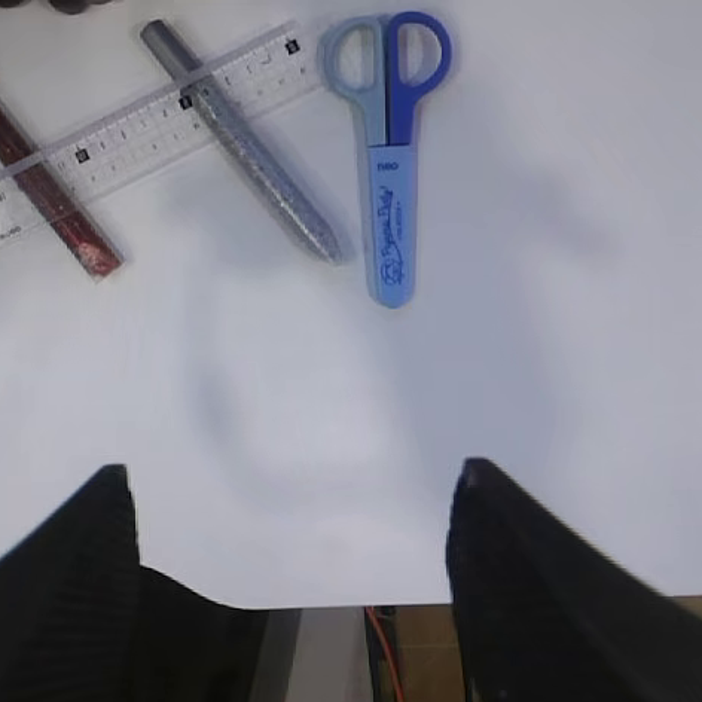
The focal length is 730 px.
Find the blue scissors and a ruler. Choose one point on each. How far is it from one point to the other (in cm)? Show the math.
Blue scissors: at (387, 103), depth ≈ 31.0 cm
Ruler: at (112, 152), depth ≈ 31.2 cm
Gap in the image plane ≈ 11.9 cm
Depth gap = 31.2 − 31.0 = 0.2 cm
Distance = √(gap in the image plane² + depth gap²) = √(11.9² + 0.2²) = 11.9 cm
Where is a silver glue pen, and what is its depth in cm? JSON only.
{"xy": [290, 207], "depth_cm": 31.1}
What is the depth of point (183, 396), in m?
0.332
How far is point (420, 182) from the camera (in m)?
0.316
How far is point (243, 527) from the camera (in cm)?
33.3
